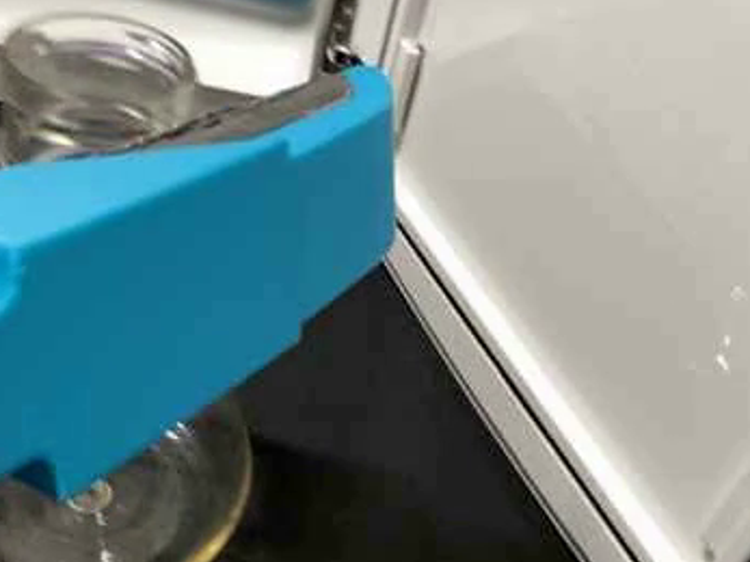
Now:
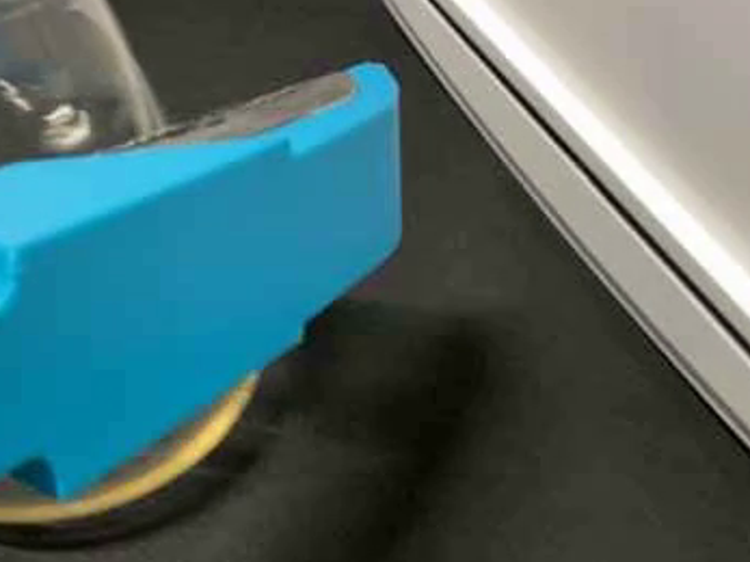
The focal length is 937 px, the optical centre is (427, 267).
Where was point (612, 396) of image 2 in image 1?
[505, 544]
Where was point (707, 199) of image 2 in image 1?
[584, 404]
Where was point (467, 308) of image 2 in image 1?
[399, 464]
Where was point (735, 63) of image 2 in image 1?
[607, 315]
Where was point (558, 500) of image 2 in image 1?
out of view
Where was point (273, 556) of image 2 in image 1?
out of view
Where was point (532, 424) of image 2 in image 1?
out of view
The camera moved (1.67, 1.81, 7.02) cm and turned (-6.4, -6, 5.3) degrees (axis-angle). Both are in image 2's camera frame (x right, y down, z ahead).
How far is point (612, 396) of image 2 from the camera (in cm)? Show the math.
In image 1: (505, 544)
Lens distortion: small
Corrected for the turn = (505, 544) rotated by (6.4, 6, -5.3) degrees = (622, 424)
Parallax in y = 424 - 396 = 28 px
Pixels from centre = 424 - 267 = 157 px
Depth = (focal length * move down - pixels from centre * move ahead) / parallax = (937 * 1.81 - 157 * 7.02) / 28 = (1695.97 - 1102.14) / 28 = 593.83 / 28 = 21.2 cm
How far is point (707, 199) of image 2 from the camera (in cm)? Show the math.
In image 1: (584, 404)
Lens distortion: small
Corrected for the turn = (584, 404) rotated by (6.4, 6, -5.3) degrees = (692, 281)
Parallax in y = 281 - 199 = 82 px
Pixels from centre = 281 - 267 = 14 px
Depth = (focal length * move down - pixels from centre * move ahead) / parallax = (937 * 1.81 - 14 * 7.02) / 82 = (1695.97 - 98.28) / 82 = 1597.69 / 82 = 19.5 cm
